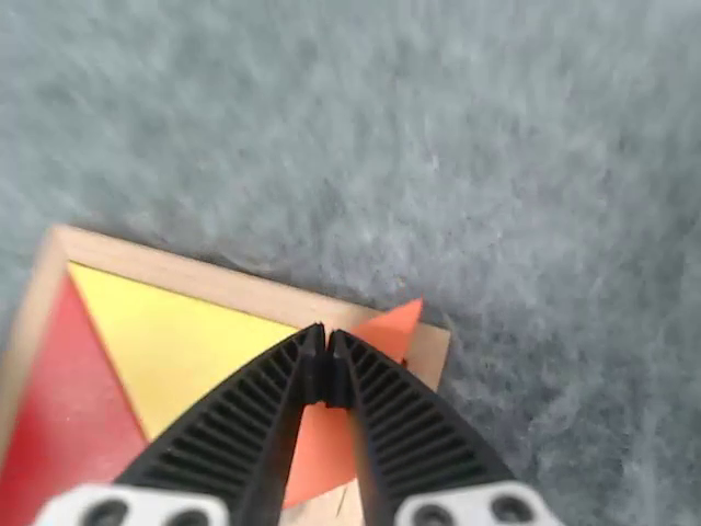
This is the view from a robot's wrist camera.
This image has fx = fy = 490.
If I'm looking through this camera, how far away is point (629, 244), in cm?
Approximately 14.0 cm.

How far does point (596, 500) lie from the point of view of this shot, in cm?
Approximately 13.2 cm.

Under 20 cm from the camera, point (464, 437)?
Yes.

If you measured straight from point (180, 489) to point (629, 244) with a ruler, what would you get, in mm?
Approximately 128 mm.

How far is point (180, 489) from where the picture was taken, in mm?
Approximately 77 mm.

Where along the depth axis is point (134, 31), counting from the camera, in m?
Approximately 0.172 m.

